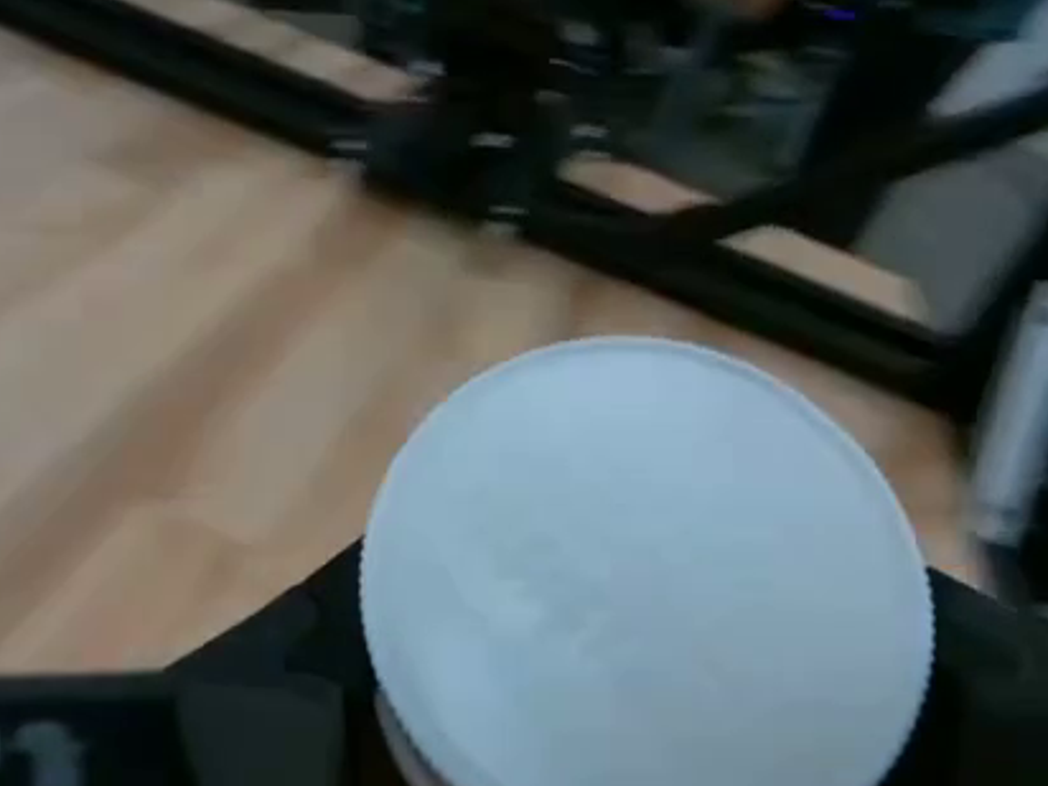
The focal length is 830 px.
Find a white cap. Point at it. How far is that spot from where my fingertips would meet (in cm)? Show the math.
Where the fingertips would meet: pixel (612, 523), depth ~ 11.0 cm
White cap: pixel (644, 588), depth ~ 6.6 cm
Ahead = object depth - fingertip depth = 6.6 - 11.0 = -4.4 cm
Right of the fingertips ~ -0.1 cm
Down from the fingertips ~ -0.2 cm
Straight-line distance = sqrt(ahead**2 + right**2 + down**2) = sqrt((-4.4)**2 + (-0.1)**2 + (-0.2)**2) = 4.4 cm
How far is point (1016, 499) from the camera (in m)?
0.46
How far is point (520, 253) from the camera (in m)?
0.54
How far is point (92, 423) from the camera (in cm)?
33.2
